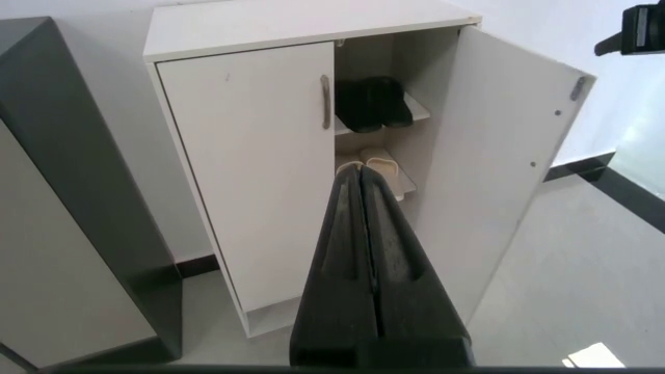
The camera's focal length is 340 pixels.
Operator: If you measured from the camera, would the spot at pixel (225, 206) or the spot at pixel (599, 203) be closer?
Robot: The spot at pixel (225, 206)
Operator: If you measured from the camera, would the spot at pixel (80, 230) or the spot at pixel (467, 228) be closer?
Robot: The spot at pixel (80, 230)
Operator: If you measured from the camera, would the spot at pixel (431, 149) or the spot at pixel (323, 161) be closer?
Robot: The spot at pixel (323, 161)
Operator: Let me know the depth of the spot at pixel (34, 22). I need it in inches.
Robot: 20 inches
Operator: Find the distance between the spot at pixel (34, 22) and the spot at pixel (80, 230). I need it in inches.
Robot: 13 inches
